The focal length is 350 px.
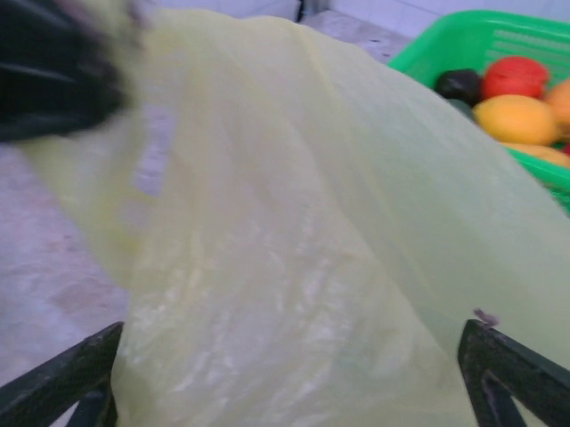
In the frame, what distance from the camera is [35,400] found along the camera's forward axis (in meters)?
0.062

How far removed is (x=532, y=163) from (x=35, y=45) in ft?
1.048

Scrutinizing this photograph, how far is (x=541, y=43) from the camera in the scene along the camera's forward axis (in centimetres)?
41.6

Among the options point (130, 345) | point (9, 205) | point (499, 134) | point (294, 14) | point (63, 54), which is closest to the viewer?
point (63, 54)

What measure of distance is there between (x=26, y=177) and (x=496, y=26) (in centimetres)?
62.6

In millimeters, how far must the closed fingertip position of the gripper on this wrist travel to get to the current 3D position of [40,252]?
375

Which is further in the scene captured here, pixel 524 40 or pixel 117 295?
pixel 524 40

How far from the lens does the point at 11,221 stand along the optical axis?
1.292 feet

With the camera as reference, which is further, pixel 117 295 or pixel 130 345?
pixel 117 295

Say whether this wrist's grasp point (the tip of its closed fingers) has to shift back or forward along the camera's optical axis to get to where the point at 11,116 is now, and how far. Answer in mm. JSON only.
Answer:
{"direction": "back", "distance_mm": 47}

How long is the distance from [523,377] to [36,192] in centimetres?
50.2

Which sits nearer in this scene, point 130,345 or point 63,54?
point 63,54

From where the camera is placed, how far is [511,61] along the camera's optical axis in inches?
16.10

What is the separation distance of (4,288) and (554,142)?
59.5 cm

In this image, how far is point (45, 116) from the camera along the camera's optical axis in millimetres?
48

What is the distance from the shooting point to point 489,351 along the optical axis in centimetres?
8.0

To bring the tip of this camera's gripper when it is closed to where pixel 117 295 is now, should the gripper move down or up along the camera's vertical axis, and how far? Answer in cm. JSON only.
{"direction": "down", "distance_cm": 4.2}

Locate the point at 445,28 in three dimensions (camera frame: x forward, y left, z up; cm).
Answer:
(42.7, -19.5, 23.0)

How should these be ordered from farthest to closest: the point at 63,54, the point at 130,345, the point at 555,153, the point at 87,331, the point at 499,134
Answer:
the point at 499,134
the point at 555,153
the point at 87,331
the point at 130,345
the point at 63,54

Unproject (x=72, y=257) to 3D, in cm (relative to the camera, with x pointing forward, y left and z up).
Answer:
(35.6, 22.2, -4.5)

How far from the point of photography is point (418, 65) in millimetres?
398

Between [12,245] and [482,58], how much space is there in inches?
24.06

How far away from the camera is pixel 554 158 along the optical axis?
336mm

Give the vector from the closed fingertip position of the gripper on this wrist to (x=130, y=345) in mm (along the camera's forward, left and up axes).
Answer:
(3, 47, -3)

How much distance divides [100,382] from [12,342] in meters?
0.307

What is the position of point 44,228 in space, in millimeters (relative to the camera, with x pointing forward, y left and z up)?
(384, 271, -16)

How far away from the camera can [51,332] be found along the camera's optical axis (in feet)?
1.006
